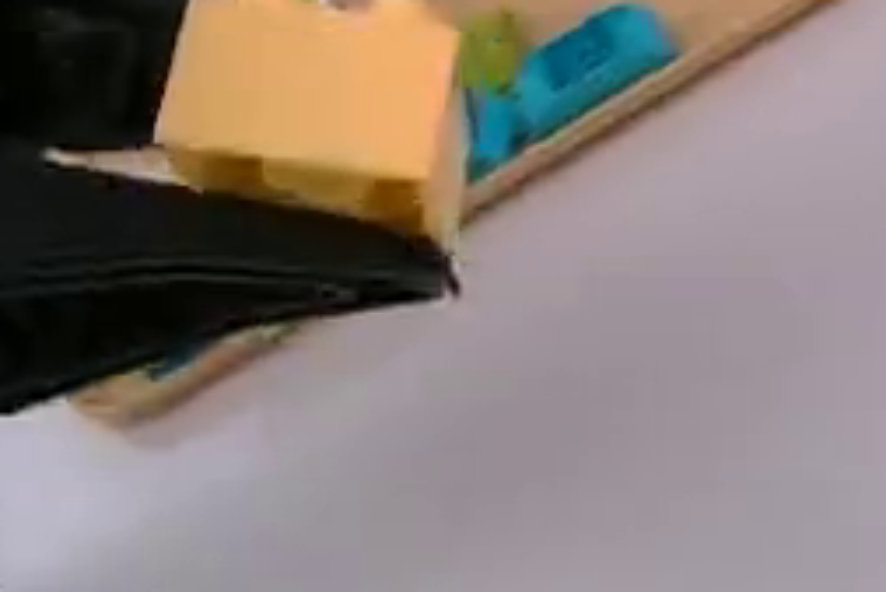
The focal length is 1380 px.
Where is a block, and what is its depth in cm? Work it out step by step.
Location: (306, 106)
Edges: (300, 203), (343, 12)
Span in the image = √((343 - 300)² + (203 - 12)²) = 196 px
Physical span ≈ 2.5 cm
Depth = focal length × physical span / span in the image = 1380 × 2.5 / 196 = 17.6 cm
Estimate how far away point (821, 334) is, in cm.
41.4
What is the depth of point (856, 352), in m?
0.403
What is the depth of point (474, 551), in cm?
42.4
